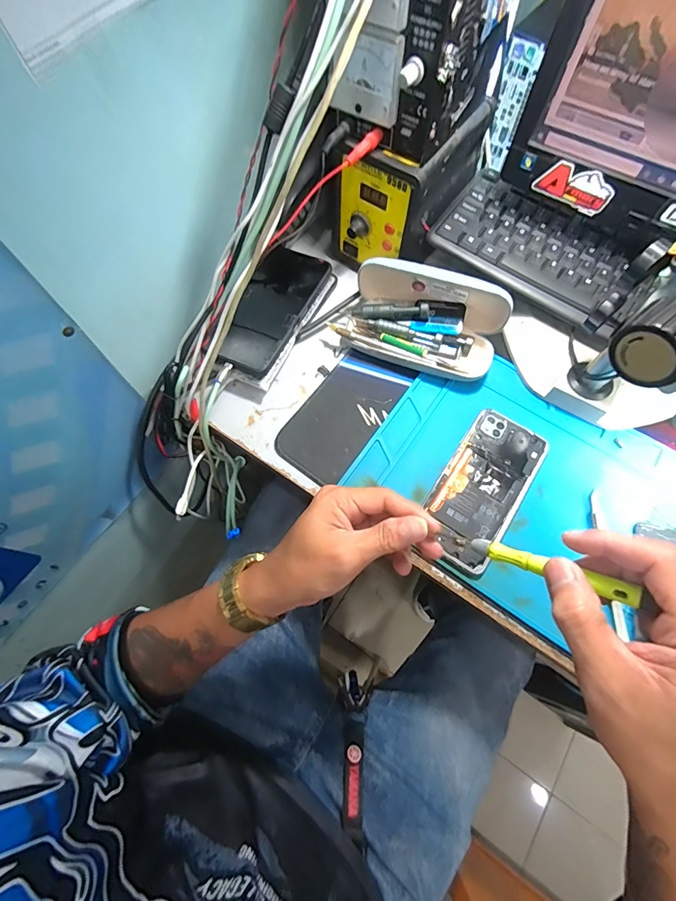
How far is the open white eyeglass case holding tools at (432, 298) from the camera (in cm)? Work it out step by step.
Opposite edges: (328, 325), (488, 371)
True size parallel to the image plane ≈ 17.6 cm
Size in pixels = √((488 - 328)² + (371 - 325)²) = 166 px
Focal length ≈ 400 px
Distance = focal length × true size / size in pixels = 400 × 17.6 / 166 = 42.4 cm
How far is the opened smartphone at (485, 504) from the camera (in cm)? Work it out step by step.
Opposite edges: (520, 425), (445, 560)
True size parallel to the image plane ≈ 14.9 cm
Size in pixels = √((520 - 445)² + (560 - 425)²) = 154 px
Distance = focal length × true size / size in pixels = 400 × 14.9 / 154 = 38.7 cm
